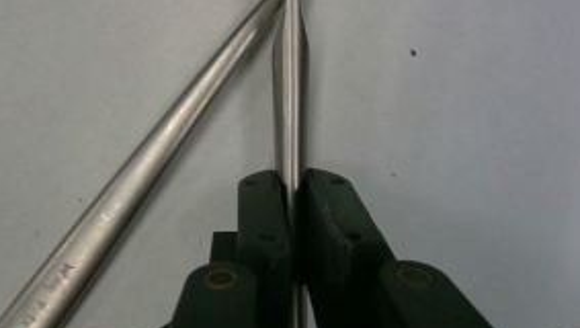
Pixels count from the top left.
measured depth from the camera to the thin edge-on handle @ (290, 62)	11.3 cm
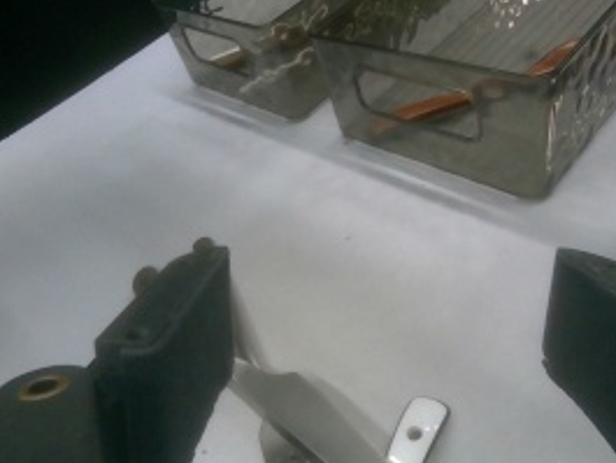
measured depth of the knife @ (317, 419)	20.6 cm
